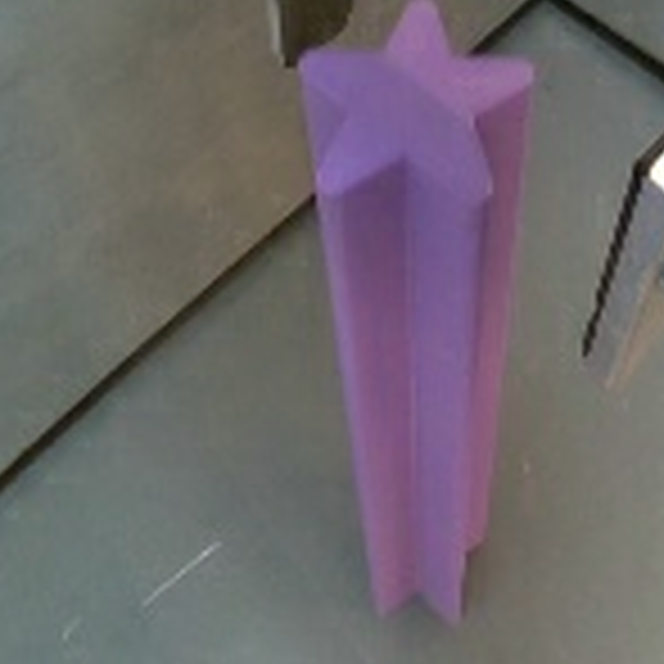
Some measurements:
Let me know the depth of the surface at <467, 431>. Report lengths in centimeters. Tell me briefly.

I'd say 16.1 cm.

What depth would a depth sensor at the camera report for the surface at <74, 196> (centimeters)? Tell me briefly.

Around 27.7 cm.

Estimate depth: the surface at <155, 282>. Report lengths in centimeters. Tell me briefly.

About 29.2 cm.

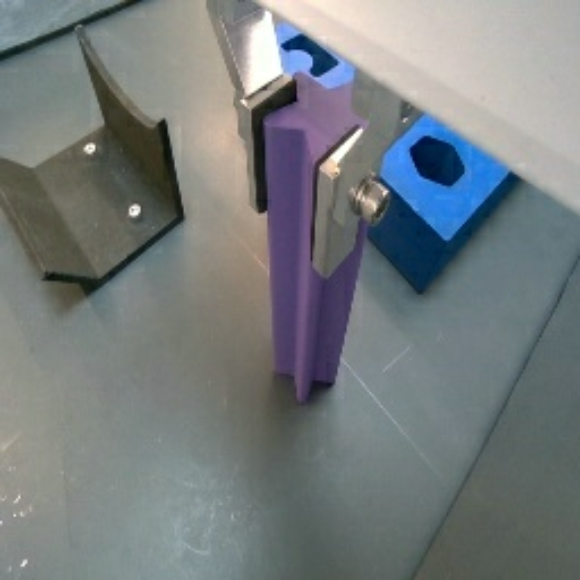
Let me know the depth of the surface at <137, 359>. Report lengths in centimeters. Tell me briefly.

I'd say 24.4 cm.

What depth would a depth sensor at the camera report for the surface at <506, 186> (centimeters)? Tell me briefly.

Around 30.5 cm.

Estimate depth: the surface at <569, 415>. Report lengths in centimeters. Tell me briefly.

About 20.7 cm.

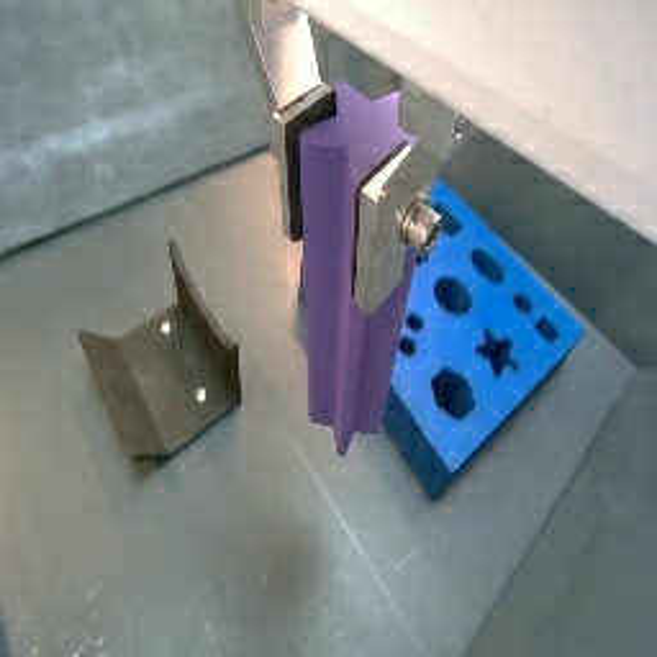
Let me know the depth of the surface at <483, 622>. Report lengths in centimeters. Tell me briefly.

I'd say 33.3 cm.

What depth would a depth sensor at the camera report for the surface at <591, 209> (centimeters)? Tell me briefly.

Around 48.5 cm.

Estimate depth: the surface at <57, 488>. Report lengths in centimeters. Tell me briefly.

About 34.4 cm.

